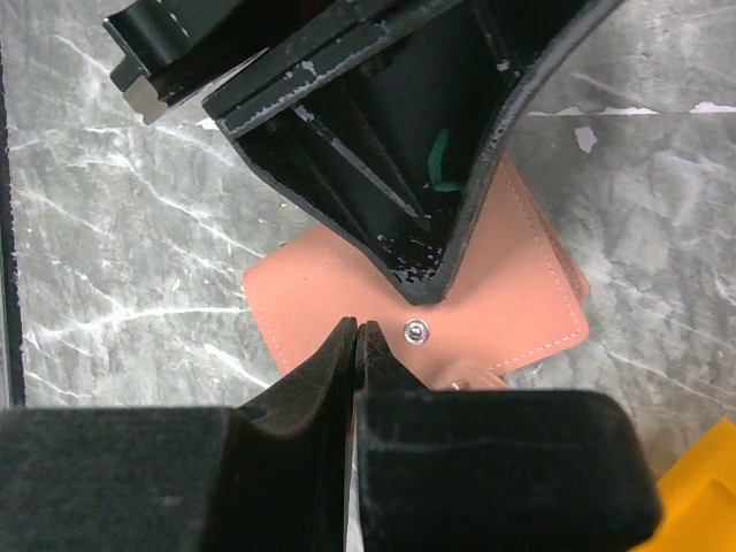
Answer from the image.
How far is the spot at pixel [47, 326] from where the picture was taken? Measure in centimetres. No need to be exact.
22

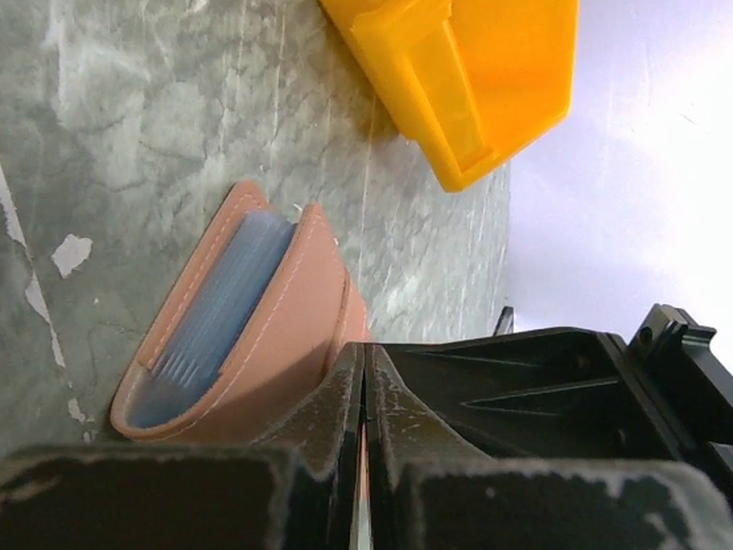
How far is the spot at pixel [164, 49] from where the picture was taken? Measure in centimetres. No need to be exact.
12

